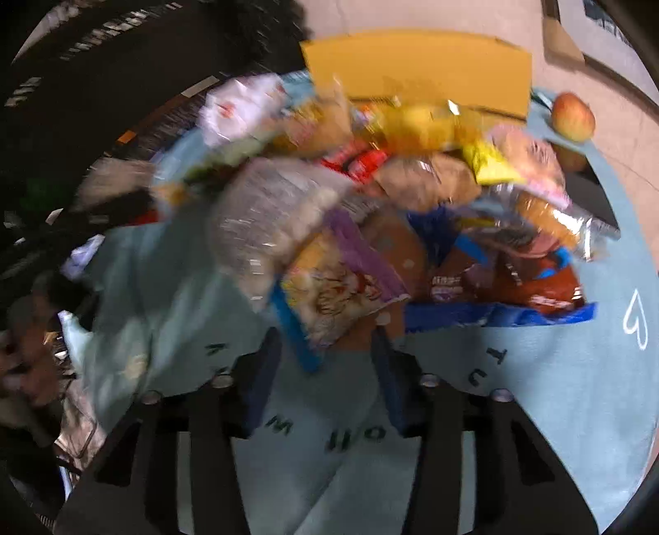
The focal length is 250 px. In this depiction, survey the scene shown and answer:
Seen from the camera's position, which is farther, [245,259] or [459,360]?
[245,259]

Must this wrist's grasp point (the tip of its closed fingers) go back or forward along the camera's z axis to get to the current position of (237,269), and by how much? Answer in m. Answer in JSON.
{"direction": "forward", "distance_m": 0.030}

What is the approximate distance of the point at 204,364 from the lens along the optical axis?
14.0 cm

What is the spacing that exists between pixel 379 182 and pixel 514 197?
0.299 feet

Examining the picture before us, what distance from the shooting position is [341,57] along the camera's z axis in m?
0.268

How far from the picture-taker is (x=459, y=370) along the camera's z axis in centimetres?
11.2

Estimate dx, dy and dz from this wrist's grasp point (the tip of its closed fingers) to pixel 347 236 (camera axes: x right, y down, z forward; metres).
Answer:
(0.010, -0.055, 0.011)

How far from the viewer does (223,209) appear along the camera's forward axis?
0.529ft

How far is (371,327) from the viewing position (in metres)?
0.140

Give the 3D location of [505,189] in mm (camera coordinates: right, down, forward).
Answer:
(108, -48, 119)

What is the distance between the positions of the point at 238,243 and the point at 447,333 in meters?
0.137

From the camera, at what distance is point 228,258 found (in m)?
0.161

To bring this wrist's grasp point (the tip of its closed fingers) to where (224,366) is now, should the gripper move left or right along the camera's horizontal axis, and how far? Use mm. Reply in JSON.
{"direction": "left", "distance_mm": 62}

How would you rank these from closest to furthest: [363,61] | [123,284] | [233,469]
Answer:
[233,469] < [123,284] < [363,61]

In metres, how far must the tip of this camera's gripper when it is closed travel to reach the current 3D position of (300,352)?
0.021

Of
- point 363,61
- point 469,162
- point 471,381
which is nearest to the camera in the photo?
point 471,381

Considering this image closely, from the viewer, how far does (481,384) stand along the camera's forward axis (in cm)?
10.4

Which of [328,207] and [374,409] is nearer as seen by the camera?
[374,409]

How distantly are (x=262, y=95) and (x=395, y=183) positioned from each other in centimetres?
34.0

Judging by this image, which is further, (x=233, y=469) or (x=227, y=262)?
(x=227, y=262)

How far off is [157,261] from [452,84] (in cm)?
41.8

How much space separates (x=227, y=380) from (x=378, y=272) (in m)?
0.082

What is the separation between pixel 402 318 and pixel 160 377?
0.175 m

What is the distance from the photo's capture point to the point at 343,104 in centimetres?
19.5

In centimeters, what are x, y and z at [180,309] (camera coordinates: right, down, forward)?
(-11.7, 3.2, 17.6)

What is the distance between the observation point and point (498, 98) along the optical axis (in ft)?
0.717

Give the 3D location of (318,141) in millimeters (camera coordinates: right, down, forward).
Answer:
(-8, -114, 205)
